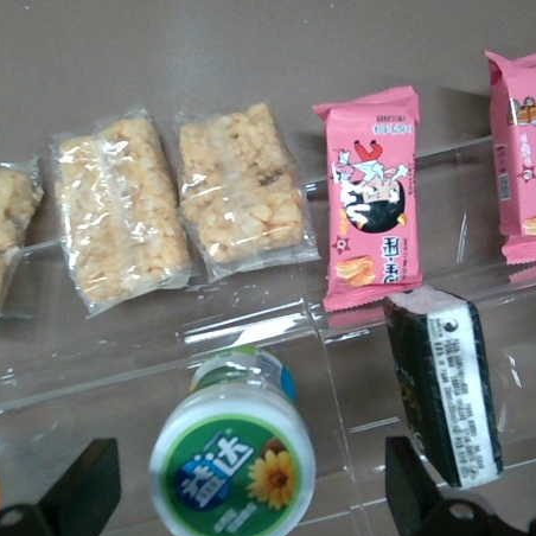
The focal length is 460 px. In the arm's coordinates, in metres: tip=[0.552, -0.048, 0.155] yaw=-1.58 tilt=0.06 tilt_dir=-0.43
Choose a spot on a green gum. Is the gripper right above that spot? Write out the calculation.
Green gum: pixel (234, 469)
Spot straight below the gripper: (256, 442)
Gap right in the image ~ -0.007 m
Gap up in the image ~ -0.006 m
Image right, in the arm's axes = (cos(yaw), sin(yaw)) = (cos(-1.58), sin(-1.58)) = (-0.009, -1.000)
Image up, in the arm's axes = (-sin(yaw), cos(yaw)) = (1.000, -0.009)
Move = gap right * image right + gap up * image up = -0.007 * (-0.009, -1.000) + (-0.006) * (1.000, -0.009) = (-0.006, 0.007) m
New position = tip + move = (0.552, -0.048) + (-0.006, 0.007) = (0.546, -0.041) m
Length of the move = sqrt((-0.006)**2 + 0.007**2) = 0.009 m
Lined up (within 0.02 m)? 0.009 < 0.02, so yes
